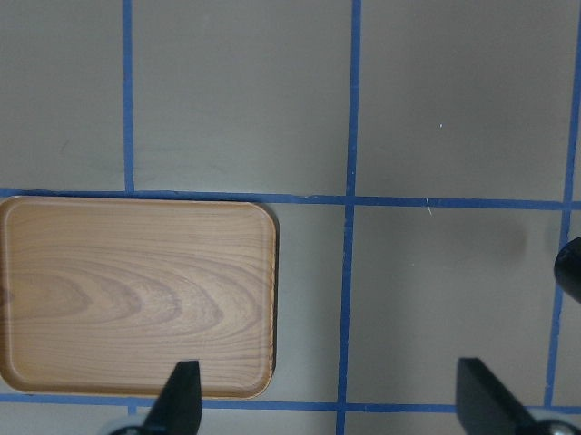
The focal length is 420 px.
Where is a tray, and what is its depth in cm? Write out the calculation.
Pixel: (122, 289)
Edge pixels: (134, 395), (139, 199)
Apparent size = √((139 - 134)² + (395 - 199)²) = 196 px
Physical size ≈ 22.5 cm
Depth = focal length × physical size / apparent size = 420 × 22.5 / 196 = 48.2 cm
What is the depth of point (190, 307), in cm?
47.2
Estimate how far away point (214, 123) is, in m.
0.455
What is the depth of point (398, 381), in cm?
48.4
